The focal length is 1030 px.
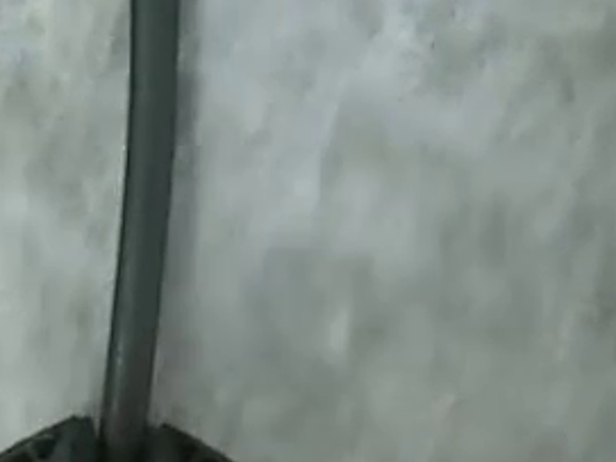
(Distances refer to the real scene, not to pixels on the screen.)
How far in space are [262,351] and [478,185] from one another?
0.108 feet

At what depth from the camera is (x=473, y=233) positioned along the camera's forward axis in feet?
0.429

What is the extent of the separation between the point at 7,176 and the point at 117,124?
1.4cm

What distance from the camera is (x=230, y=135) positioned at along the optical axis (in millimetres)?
123

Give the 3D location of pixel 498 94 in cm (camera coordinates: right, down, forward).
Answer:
(2.2, -1.6, 12.9)

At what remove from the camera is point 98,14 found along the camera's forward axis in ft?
0.387

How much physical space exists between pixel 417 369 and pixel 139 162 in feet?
0.143

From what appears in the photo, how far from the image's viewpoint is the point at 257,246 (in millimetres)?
125

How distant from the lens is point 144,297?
0.118 m

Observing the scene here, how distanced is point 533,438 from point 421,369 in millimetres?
17

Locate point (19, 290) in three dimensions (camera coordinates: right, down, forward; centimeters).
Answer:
(-3.4, 0.7, 11.9)

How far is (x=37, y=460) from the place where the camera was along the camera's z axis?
0.113 m

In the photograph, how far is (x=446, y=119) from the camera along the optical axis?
12.8cm

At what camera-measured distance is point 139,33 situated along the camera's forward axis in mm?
116
